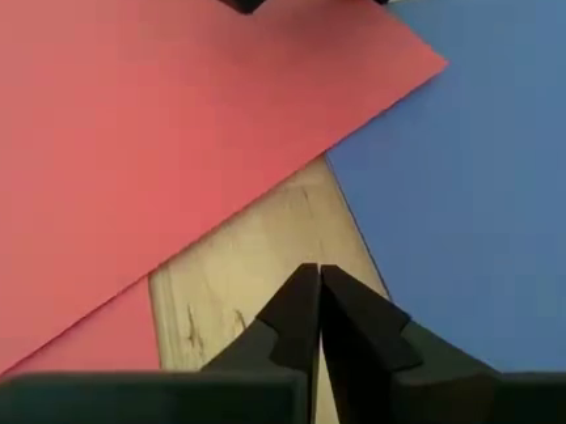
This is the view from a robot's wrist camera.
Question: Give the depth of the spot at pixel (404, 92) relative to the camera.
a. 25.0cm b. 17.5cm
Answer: a

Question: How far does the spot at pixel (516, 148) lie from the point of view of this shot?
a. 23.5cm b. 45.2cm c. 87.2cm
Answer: a

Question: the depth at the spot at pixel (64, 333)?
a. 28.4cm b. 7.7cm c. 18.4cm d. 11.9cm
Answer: c

